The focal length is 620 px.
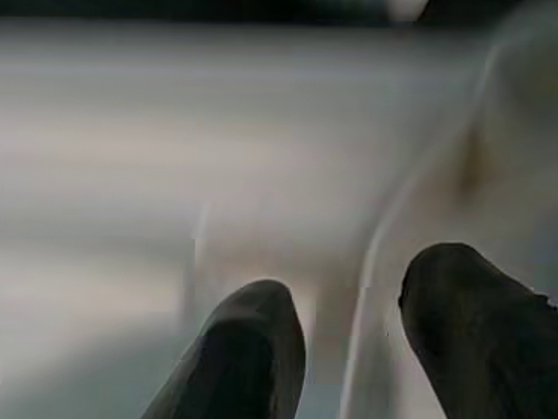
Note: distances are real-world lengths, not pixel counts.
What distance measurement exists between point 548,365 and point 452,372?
1.8cm

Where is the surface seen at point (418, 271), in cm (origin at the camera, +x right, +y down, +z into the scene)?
(2.3, 1.0, 10.0)

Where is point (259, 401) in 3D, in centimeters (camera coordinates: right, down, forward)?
(-0.2, 2.1, 6.7)

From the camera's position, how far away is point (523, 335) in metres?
0.068

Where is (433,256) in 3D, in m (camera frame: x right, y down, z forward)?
(0.025, 0.008, 0.100)

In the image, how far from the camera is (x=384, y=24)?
0.187m

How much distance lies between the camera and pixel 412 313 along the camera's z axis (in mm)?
100

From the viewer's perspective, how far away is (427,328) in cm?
9.1

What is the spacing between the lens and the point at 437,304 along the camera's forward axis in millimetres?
86

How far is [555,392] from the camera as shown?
6.1cm

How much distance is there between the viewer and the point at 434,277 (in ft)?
0.296

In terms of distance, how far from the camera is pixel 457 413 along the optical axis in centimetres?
8.0

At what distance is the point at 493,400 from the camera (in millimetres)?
67
